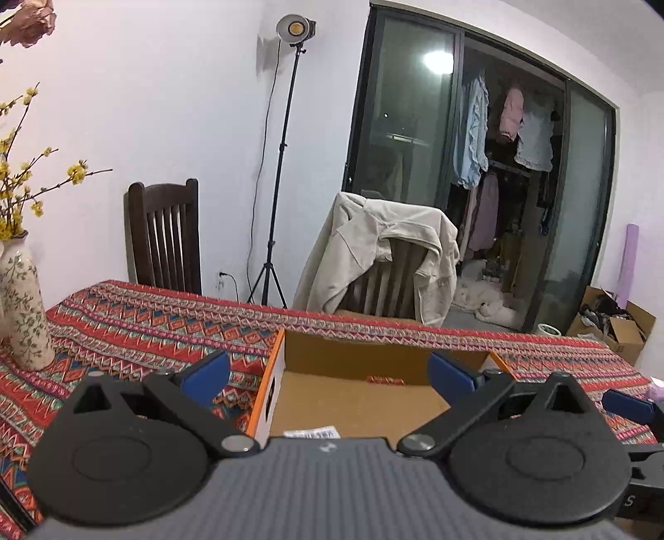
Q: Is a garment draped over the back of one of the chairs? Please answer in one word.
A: Yes
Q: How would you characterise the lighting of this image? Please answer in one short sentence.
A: The room is brightly and fairly evenly lit, although the inside of the wardrobe is darker.
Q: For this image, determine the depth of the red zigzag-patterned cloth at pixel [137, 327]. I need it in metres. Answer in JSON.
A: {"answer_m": 0.466}
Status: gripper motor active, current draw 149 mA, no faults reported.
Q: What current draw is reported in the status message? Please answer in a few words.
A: 149 mA
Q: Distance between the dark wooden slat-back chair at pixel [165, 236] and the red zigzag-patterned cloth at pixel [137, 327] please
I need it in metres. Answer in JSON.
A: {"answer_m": 0.491}
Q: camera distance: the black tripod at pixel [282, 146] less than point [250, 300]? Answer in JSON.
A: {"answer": true}
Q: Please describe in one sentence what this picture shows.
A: A gripper with dark jaws faces an open cardboard box on a table covered with a patterned cloth, with chairs, a lamp on a stand and an open wardrobe in the background.
